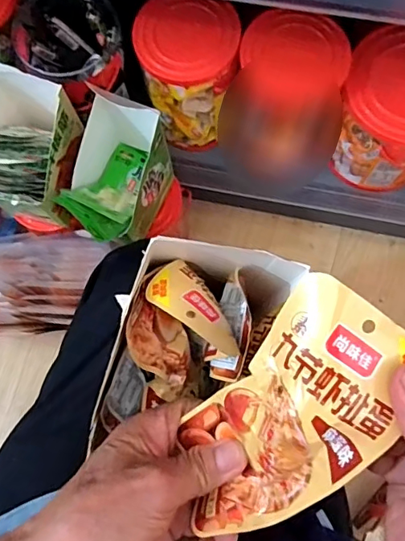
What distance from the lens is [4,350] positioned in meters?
0.87

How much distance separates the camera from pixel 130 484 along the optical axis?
23.4 cm

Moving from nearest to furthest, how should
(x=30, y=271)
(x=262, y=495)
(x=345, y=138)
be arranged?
1. (x=262, y=495)
2. (x=345, y=138)
3. (x=30, y=271)

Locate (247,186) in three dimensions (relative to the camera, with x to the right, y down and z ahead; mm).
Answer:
(75, -139, 818)

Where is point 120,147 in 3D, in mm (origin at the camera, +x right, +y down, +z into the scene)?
(-117, -175, 709)

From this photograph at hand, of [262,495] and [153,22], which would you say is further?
[153,22]

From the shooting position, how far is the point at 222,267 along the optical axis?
0.32 metres

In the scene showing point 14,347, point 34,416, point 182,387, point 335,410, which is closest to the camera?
point 335,410

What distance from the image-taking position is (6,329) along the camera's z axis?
0.76 m

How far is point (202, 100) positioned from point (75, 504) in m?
0.54

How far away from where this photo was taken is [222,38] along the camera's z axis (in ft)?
1.99

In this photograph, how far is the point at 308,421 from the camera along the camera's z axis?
0.683 feet

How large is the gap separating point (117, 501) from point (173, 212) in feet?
1.81

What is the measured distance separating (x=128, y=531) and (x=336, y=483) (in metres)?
0.10

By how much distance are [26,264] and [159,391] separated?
492mm

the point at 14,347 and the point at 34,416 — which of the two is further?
the point at 14,347

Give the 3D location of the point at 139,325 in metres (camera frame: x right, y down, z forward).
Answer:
(-0.039, 0.034, 0.301)

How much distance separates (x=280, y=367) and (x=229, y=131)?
0.60 meters

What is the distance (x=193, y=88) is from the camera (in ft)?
2.04

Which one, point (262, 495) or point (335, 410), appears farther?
point (262, 495)

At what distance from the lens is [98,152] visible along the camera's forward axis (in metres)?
0.65

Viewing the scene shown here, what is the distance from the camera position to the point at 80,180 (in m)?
0.64

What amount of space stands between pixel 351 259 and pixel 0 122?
0.62m
